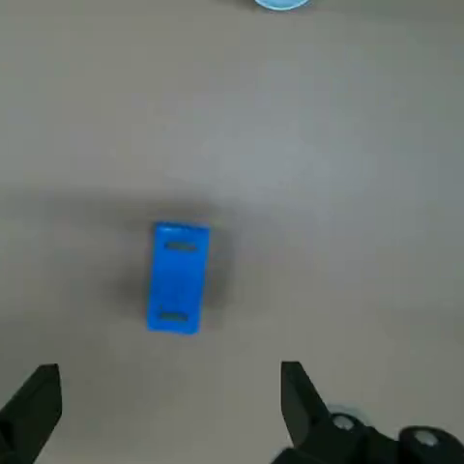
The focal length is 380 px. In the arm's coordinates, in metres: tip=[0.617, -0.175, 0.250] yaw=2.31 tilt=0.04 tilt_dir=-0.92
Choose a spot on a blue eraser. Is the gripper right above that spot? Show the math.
Blue eraser: at (181, 244)
Spot straight below the gripper: (196, 265)
Offset right in the image: about -0.014 m
Offset up in the image: about 0.021 m
Image right, in the arm's axes = (cos(yaw), sin(yaw)) = (cos(2.31), sin(2.31)) = (-0.674, 0.739)
Image up, in the arm's axes = (-sin(yaw), cos(yaw)) = (-0.739, -0.674)
Move = offset right * image right + offset up * image up = -0.014 * (-0.674, 0.739) + 0.021 * (-0.739, -0.674) = (-0.006, -0.025) m
New position = tip + move = (0.617, -0.175) + (-0.006, -0.025) = (0.611, -0.200) m
Distance to move = sqrt((-0.006)^2 + (-0.025)^2) = 0.026 m
Lined up (within 0.02 m)? 0.026 >= 0.02, so no
